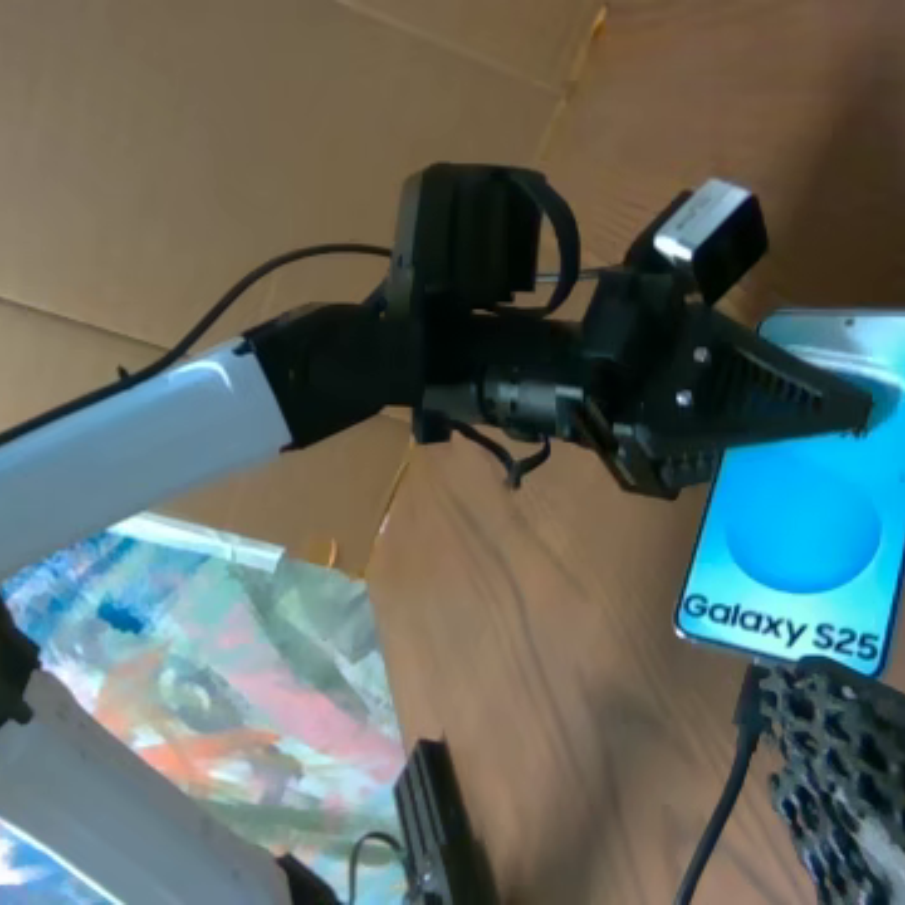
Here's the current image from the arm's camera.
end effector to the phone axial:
18.4cm.
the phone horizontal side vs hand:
Right.
